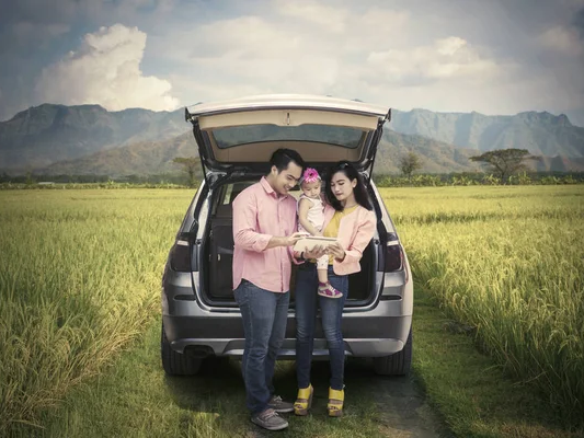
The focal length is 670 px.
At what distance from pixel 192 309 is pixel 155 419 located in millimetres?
766

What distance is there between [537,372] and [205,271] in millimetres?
2590

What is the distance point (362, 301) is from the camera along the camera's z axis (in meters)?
4.65

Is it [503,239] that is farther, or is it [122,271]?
[503,239]

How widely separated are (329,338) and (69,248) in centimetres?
701

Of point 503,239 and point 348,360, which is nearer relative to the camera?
point 348,360

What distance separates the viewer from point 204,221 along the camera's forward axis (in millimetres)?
4797

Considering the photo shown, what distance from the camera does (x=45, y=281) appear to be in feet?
22.6

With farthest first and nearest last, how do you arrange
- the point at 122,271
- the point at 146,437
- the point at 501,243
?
the point at 501,243, the point at 122,271, the point at 146,437

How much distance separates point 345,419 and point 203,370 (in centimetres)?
162

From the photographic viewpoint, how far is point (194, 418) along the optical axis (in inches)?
169

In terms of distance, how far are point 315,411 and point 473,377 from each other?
4.66ft

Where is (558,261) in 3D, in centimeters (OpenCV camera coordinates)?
(339, 54, 851)

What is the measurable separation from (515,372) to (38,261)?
5.96 metres

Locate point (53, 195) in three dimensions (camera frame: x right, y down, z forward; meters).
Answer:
(-16.19, -1.60, 45.47)

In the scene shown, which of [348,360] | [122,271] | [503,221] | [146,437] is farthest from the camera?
[503,221]

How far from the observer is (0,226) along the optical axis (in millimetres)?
16432

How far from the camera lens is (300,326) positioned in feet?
14.4

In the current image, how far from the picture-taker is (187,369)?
206 inches

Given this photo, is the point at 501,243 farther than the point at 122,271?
Yes

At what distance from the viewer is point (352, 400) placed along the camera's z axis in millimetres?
4752

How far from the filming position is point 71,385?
484cm

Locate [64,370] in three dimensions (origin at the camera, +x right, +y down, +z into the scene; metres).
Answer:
(-1.66, 1.10, 4.88)
